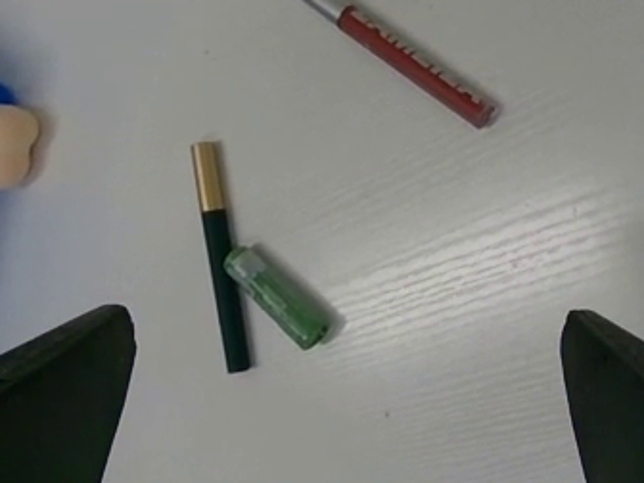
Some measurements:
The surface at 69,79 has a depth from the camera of 0.499 meters.
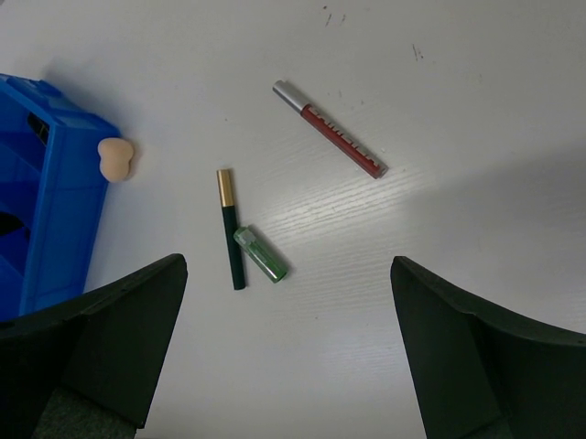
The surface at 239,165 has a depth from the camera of 0.380 meters.
